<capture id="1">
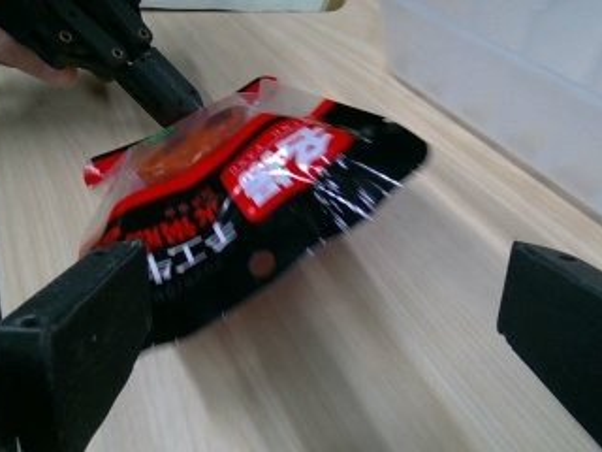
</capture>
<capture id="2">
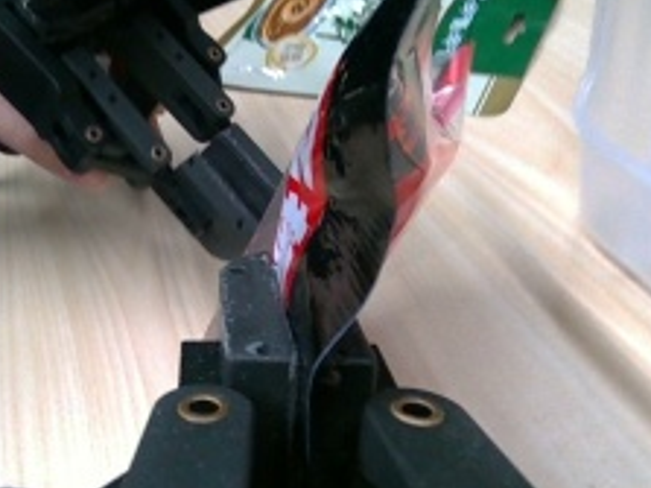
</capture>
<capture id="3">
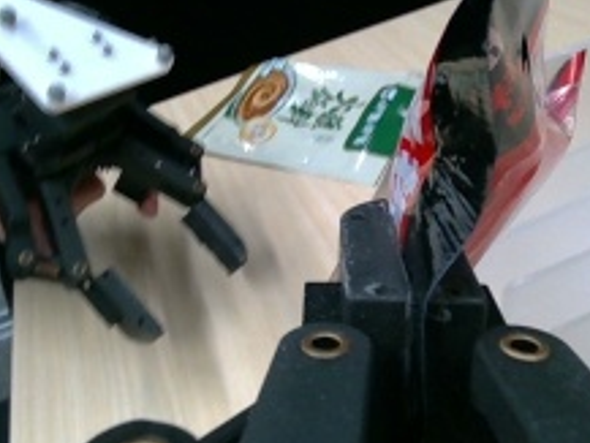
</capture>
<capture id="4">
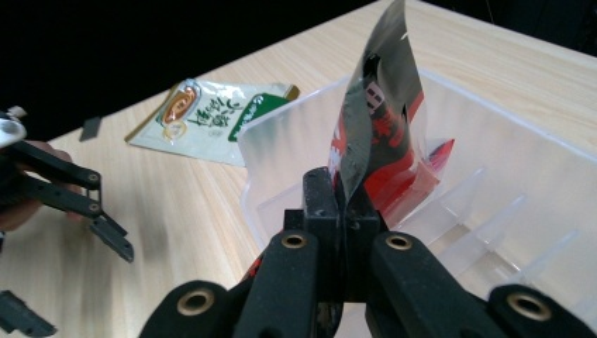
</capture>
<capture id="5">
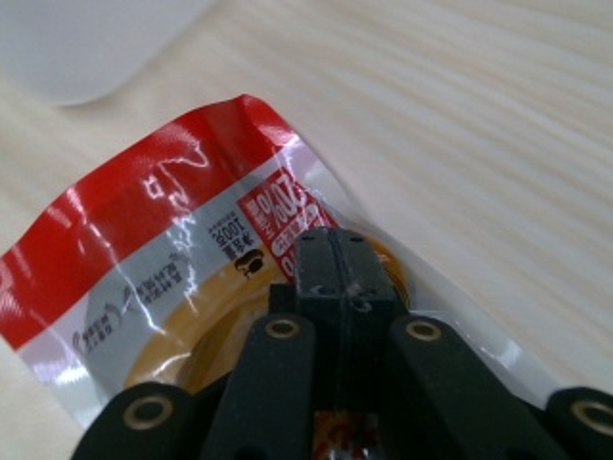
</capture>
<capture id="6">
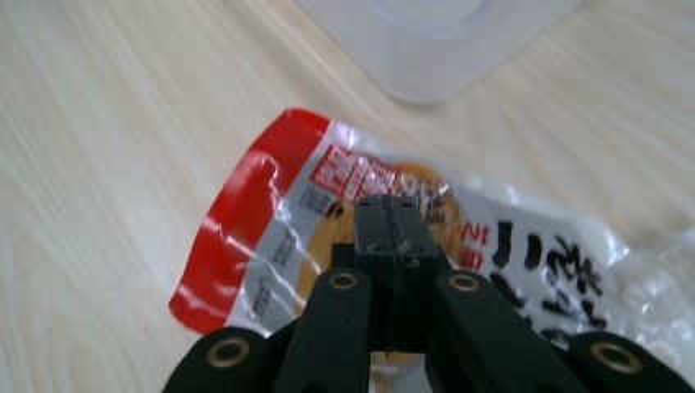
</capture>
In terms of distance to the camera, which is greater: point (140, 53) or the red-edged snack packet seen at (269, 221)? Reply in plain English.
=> Of point (140, 53) and the red-edged snack packet seen at (269, 221), the camera is farther from point (140, 53).
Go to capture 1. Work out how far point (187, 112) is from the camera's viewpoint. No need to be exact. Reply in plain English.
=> Seen from the camera, point (187, 112) lies at a depth of 21 centimetres.
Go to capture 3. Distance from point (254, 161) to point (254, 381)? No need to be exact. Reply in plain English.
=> Straight-line distance, point (254, 381) to point (254, 161): 18 centimetres.
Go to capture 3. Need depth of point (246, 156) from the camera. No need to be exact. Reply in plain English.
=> Point (246, 156) is at a depth of 43 centimetres.
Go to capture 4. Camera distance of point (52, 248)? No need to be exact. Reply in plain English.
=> Point (52, 248) is at a depth of 28 centimetres.
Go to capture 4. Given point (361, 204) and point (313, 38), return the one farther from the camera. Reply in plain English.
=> Ranking point (361, 204) and point (313, 38) by depth, the farther comes out as point (313, 38).
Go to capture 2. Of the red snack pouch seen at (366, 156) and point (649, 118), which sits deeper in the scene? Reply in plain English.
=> Of the red snack pouch seen at (366, 156) and point (649, 118), the camera is farther from point (649, 118).
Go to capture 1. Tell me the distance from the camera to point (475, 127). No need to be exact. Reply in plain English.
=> The distance between the lens and point (475, 127) is 19 centimetres.
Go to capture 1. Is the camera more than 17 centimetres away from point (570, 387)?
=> no
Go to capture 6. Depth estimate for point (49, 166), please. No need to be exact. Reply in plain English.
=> The camera is separated from point (49, 166) by 15 centimetres.
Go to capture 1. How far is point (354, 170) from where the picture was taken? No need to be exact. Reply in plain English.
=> Measured from the camera, point (354, 170) is 12 centimetres away.
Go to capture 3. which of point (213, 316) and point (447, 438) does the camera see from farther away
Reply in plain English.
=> Of the two, point (213, 316) and point (447, 438), the farther is point (213, 316).
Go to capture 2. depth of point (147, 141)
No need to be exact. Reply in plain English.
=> Looking through the camera, point (147, 141) is about 20 centimetres away.
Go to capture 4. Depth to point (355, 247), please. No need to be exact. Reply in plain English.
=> Point (355, 247) has a depth from the camera of 8 centimetres.
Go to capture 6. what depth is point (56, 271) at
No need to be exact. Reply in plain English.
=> From the lens, point (56, 271) is about 14 centimetres away.
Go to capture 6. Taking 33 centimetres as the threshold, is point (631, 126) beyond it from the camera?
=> no
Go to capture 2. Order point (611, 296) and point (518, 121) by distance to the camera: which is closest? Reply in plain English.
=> Of the two, point (611, 296) and point (518, 121), the one nearest the camera is point (611, 296).
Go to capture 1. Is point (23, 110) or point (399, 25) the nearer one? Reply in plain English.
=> When point (23, 110) and point (399, 25) are compared by distance to the camera, the closer is point (399, 25).
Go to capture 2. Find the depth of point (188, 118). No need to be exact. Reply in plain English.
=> By my estimate, point (188, 118) is 23 centimetres from the camera.
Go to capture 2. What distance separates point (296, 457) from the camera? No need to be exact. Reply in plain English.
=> From where the picture was taken, point (296, 457) is about 8 centimetres away.
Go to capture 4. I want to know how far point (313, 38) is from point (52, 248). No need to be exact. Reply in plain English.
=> The 3D distance between point (313, 38) and point (52, 248) comes to 41 centimetres.
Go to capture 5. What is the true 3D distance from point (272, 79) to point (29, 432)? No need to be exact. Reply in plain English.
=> Straight-line distance, point (272, 79) to point (29, 432): 12 centimetres.
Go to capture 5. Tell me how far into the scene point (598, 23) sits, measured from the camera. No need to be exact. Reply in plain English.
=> Point (598, 23) sits 15 centimetres from the camera.
